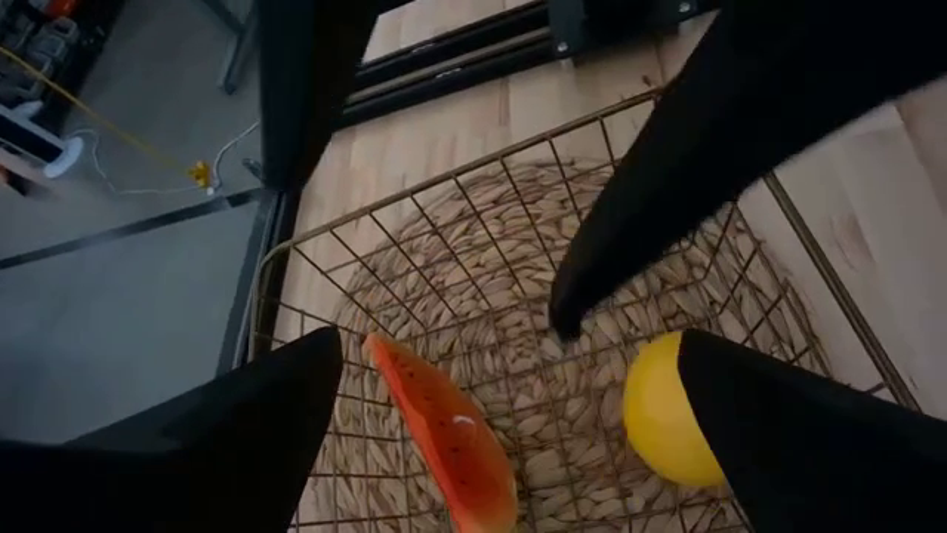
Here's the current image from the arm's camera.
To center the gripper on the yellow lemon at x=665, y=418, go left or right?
right
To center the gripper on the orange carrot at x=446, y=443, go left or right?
left
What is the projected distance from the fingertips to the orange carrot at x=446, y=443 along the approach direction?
Roughly 12.7 cm.
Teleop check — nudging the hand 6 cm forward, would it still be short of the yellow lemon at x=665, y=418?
yes
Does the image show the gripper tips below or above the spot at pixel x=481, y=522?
Above.
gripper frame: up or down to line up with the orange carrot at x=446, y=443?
Down.
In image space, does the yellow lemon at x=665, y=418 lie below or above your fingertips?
Below.
